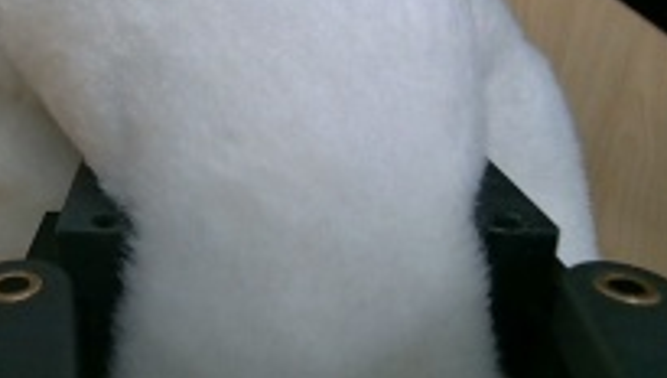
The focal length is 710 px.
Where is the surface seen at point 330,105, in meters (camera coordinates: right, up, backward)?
(-0.001, 0.009, -0.077)

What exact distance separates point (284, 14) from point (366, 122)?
0.048 ft

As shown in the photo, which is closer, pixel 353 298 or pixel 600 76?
pixel 353 298

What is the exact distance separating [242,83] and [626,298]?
0.145 feet

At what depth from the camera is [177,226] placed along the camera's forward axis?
0.247ft

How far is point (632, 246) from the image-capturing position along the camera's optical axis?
1.130ft

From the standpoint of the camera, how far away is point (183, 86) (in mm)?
75

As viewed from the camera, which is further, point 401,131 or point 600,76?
point 600,76

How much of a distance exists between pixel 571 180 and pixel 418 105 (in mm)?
38

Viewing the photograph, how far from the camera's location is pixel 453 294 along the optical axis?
0.08 metres

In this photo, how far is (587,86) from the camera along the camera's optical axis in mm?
417

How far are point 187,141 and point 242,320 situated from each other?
2.0cm

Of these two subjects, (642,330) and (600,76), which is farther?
(600,76)

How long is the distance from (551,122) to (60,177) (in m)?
0.07

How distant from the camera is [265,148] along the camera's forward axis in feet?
0.25

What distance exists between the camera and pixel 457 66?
0.09 m

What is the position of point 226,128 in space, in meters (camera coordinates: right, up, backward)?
(-0.012, 0.006, -0.075)

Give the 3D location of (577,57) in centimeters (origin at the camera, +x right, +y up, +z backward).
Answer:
(13.6, 7.6, -43.4)

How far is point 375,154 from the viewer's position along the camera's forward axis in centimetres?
7.8

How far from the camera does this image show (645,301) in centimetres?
7.6
